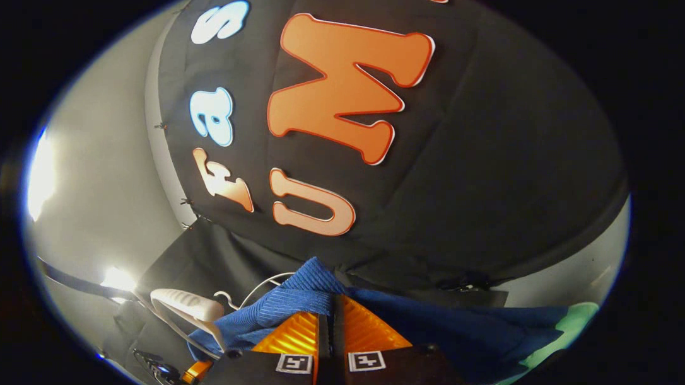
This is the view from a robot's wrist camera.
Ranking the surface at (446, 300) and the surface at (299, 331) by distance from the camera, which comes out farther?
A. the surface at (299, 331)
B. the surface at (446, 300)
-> B
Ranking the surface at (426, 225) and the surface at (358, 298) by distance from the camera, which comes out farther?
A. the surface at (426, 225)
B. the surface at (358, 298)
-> A
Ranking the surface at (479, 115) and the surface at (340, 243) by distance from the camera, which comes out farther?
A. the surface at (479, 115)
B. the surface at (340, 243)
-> B
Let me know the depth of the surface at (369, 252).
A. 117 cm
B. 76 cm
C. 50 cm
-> B
